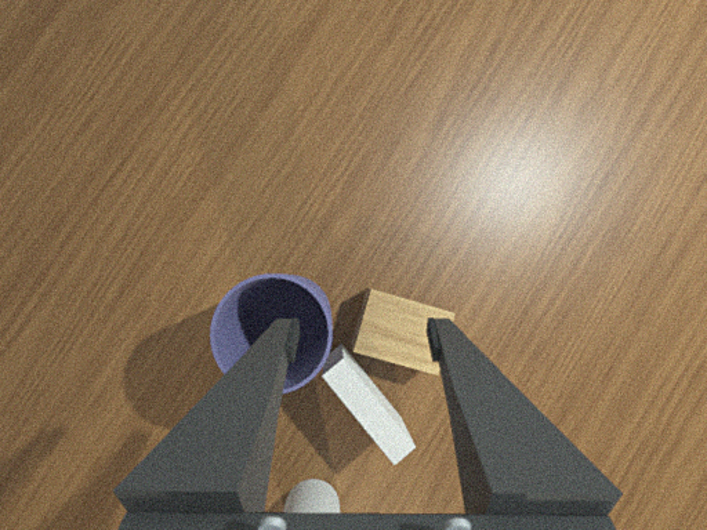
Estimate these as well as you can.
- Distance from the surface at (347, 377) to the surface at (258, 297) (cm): 10.7
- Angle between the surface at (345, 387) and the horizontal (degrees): 0
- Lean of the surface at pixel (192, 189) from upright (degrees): 90
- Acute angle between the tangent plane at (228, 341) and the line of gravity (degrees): 0
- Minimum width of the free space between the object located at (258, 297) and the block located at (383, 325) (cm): 2.2
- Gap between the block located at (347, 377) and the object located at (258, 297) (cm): 1.2
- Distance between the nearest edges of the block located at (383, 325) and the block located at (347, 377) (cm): 0.7
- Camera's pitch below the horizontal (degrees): 86
